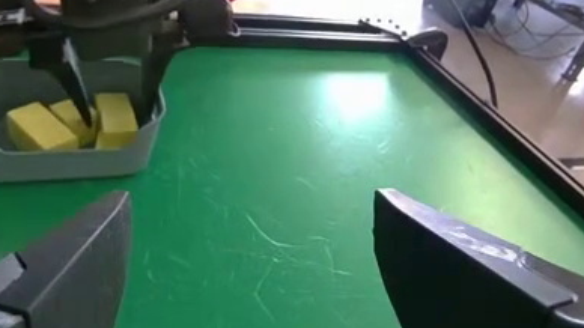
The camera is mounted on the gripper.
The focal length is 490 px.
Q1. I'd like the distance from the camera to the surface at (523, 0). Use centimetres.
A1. Approximately 371.3 centimetres.

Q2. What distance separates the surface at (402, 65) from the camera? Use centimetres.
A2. Somewhere near 69.8 centimetres.

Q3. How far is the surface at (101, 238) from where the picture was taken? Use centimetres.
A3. About 8.2 centimetres.

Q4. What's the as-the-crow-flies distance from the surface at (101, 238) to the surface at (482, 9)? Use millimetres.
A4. 3857 millimetres or so.

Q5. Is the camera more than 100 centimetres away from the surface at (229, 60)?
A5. no

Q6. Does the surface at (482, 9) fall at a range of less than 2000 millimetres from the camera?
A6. no

